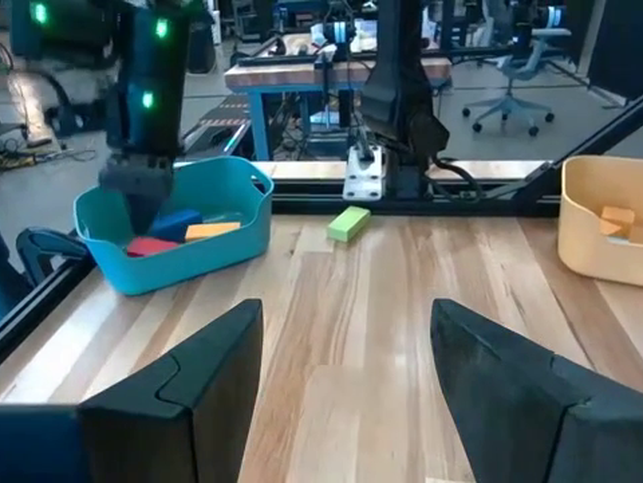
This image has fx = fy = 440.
farther-by pixel [524, 290] vs pixel [480, 373]: 344 mm
farther-by pixel [249, 235] vs pixel [67, 94]: 132 mm
farther-by pixel [421, 201] vs pixel [332, 391]: 221 mm
camera depth of pixel [158, 93]: 362 mm
